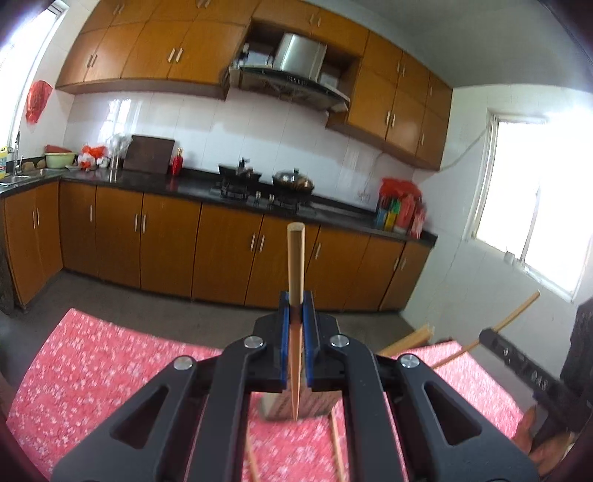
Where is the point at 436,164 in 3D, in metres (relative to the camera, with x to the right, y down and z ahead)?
(1.372, -0.762, 1.822)

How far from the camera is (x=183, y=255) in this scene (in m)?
1.321

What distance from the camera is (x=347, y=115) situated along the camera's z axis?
148.6cm

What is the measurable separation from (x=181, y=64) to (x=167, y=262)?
1356 millimetres

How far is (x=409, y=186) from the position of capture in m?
2.033

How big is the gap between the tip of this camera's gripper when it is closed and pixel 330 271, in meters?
1.550

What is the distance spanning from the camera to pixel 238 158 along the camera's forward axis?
5.701 feet

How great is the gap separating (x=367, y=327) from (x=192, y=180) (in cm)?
185.8

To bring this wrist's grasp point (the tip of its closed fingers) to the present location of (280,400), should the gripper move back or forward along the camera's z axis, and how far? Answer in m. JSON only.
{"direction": "forward", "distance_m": 0.147}

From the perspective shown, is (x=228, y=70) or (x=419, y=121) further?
(x=419, y=121)

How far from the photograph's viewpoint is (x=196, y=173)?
5.460 ft

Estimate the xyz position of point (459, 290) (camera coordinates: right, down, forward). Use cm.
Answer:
(136.9, 40.7, 152.1)

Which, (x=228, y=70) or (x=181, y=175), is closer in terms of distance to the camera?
(x=228, y=70)

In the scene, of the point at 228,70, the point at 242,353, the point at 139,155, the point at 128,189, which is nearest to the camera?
the point at 242,353

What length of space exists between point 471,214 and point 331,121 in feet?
4.732

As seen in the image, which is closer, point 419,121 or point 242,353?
point 242,353

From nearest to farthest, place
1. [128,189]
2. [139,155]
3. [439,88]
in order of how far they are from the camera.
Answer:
1. [128,189]
2. [139,155]
3. [439,88]

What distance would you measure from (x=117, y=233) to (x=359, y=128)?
1.866 m

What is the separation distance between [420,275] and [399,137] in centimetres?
128.8

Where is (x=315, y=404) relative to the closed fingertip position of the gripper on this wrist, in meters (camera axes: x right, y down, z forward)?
(0.033, 0.233, 0.177)

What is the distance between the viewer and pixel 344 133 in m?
1.811

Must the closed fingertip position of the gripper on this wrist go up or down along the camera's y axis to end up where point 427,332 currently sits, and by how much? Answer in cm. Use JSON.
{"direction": "down", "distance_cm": 8.2}

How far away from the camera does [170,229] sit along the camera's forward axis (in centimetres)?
124.1

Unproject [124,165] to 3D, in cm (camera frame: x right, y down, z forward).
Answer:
(-140.1, -62.4, 139.7)

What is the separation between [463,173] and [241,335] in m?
2.237

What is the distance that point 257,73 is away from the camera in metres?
1.161

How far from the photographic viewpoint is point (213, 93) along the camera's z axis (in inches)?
53.98
